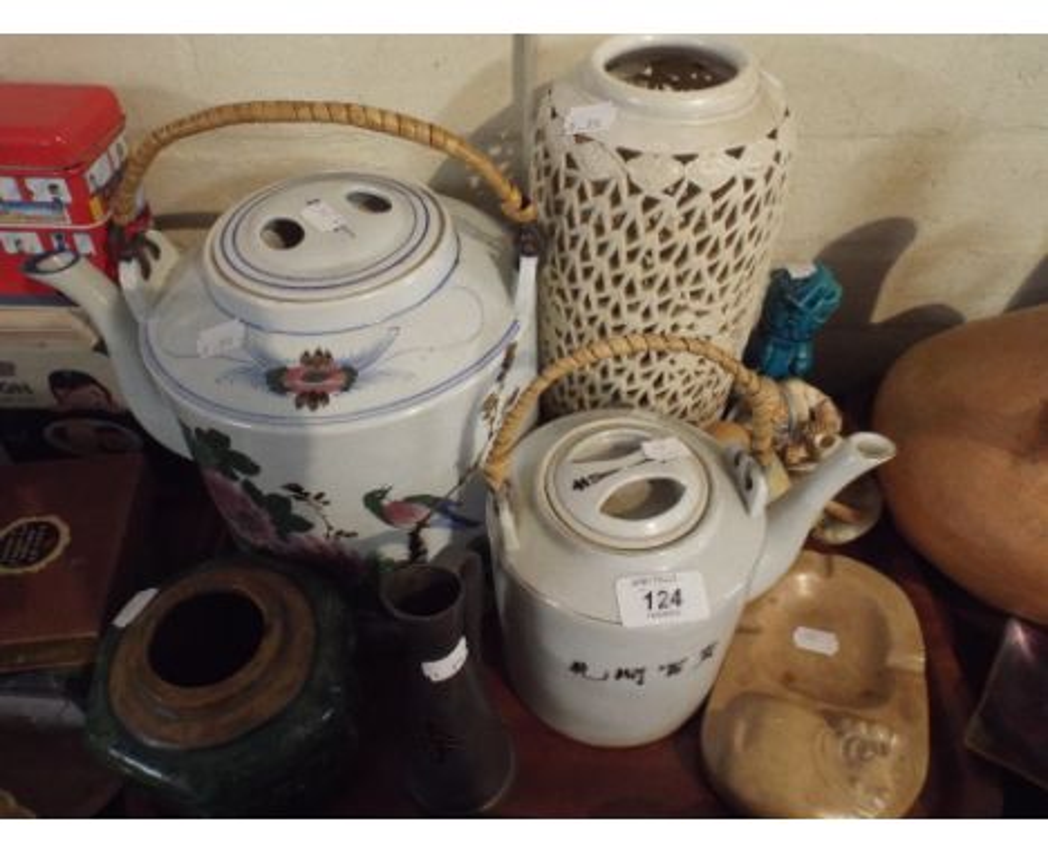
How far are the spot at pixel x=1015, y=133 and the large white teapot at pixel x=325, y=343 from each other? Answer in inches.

17.4 inches

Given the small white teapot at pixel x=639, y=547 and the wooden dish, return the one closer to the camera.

the small white teapot

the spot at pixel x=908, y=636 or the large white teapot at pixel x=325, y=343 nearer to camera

the large white teapot at pixel x=325, y=343

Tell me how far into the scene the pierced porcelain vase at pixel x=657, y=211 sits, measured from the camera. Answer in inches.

22.3 inches

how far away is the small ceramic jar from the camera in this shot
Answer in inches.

20.5 inches

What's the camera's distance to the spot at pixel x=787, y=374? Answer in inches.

28.9 inches

